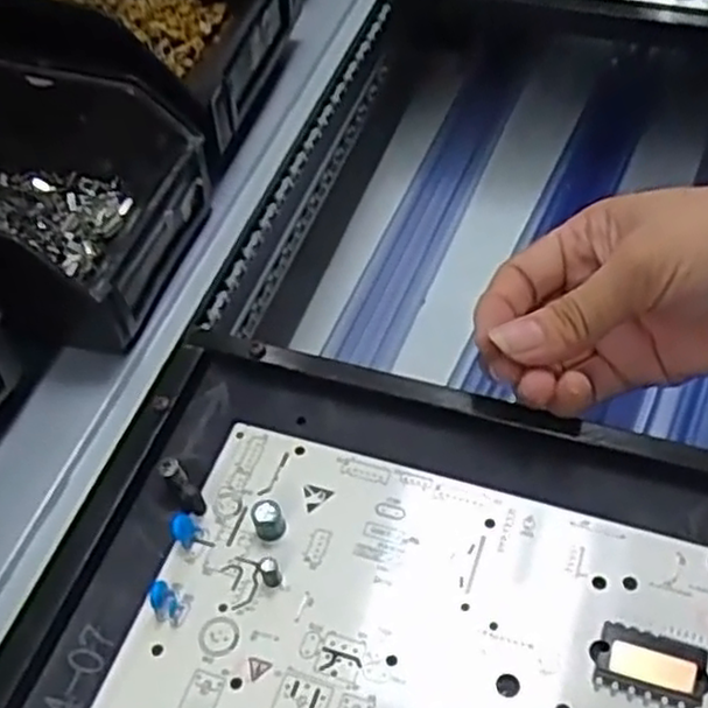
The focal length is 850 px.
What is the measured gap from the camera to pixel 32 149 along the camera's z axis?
1.328ft

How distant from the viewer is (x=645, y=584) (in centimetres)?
27.5

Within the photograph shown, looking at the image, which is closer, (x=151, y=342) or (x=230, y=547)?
(x=230, y=547)

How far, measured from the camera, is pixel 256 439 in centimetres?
32.4

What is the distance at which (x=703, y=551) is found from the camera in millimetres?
280

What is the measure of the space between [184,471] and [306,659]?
0.277 ft

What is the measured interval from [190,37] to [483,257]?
208 millimetres

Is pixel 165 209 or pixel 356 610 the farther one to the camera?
pixel 165 209

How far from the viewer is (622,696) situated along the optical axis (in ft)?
0.83

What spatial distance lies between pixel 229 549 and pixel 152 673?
0.05 m

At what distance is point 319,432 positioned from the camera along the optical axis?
1.065 feet

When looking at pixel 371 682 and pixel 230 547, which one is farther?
pixel 230 547

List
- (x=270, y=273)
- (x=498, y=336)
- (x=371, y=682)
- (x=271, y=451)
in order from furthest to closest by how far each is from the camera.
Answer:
(x=270, y=273) → (x=271, y=451) → (x=498, y=336) → (x=371, y=682)

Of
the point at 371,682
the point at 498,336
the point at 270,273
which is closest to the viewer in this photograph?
the point at 371,682

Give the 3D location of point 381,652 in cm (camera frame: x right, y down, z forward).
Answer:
(0.9, 9.7, 26.8)

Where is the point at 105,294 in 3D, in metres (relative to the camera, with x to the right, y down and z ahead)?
(-0.091, -0.021, 0.317)

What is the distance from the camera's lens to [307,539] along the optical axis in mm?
296

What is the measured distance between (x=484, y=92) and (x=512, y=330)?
1.151 ft

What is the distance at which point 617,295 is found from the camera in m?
0.28

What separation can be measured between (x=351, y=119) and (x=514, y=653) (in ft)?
1.06

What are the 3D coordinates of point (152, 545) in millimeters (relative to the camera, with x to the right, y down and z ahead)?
(-71, 68, 299)

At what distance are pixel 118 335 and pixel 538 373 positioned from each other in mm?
164

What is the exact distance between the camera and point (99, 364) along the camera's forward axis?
34.5 centimetres
